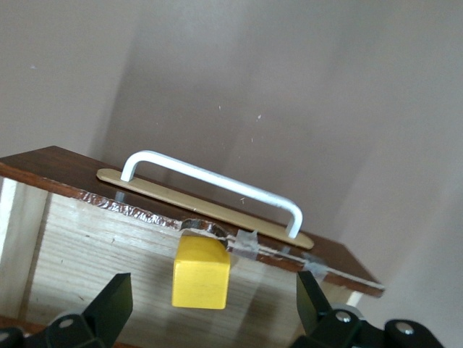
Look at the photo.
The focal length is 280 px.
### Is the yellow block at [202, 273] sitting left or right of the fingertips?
Left.

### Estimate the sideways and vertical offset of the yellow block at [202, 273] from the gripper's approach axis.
1.5 centimetres left; 3.3 centimetres down.

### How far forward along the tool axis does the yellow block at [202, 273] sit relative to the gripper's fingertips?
Roughly 7.2 centimetres.

